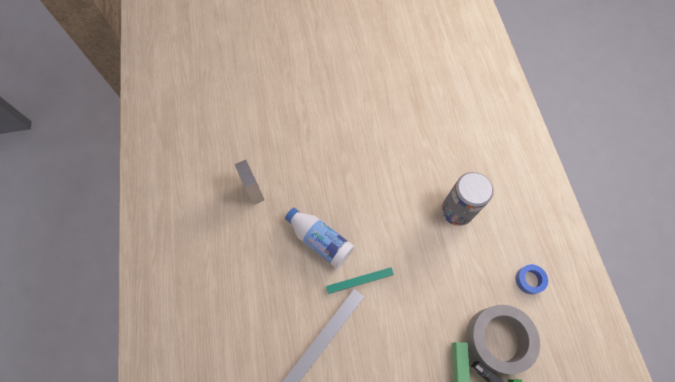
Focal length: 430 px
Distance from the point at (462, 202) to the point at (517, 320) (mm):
223
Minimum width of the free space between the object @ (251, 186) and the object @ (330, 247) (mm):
66
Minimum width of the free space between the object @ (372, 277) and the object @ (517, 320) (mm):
159
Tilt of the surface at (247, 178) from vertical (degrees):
90
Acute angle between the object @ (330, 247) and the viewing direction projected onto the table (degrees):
52
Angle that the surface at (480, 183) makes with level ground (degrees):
0
